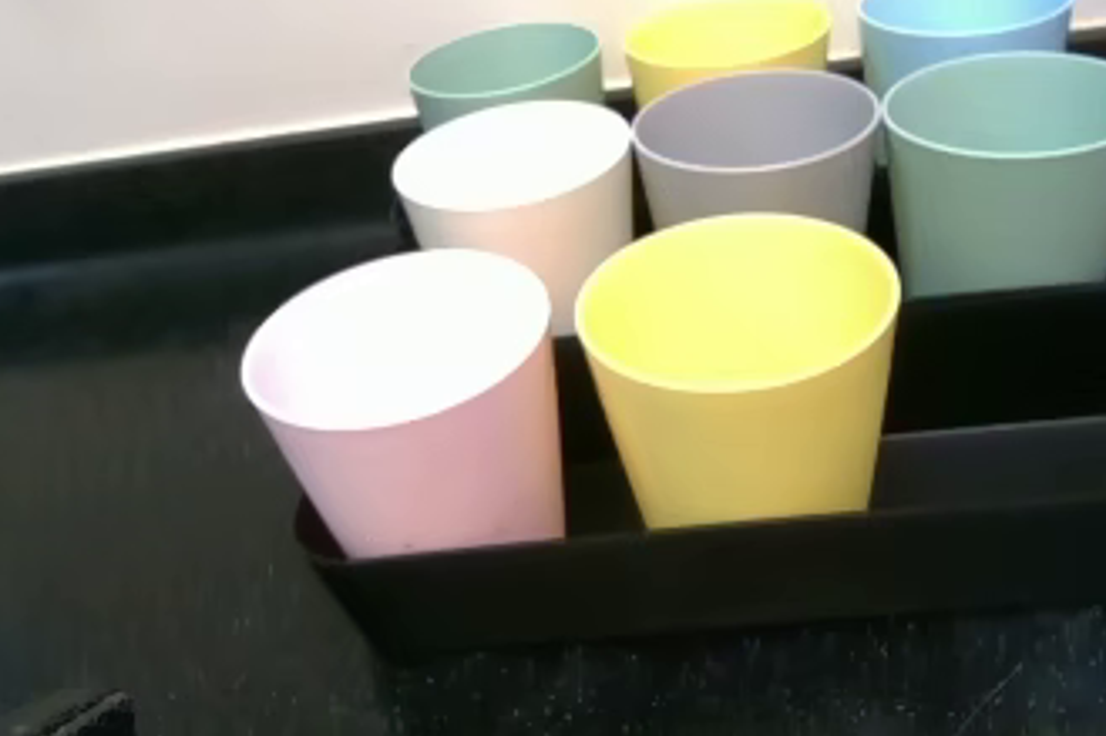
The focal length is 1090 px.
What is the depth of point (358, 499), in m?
0.27
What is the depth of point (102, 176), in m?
0.54
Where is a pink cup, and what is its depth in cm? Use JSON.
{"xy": [398, 361], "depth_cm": 31.2}
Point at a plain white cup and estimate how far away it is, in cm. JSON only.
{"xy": [563, 142], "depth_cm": 37.8}
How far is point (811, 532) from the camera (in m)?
0.27
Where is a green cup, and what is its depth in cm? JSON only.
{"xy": [1023, 126], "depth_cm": 37.1}
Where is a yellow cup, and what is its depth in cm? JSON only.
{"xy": [734, 314], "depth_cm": 32.0}
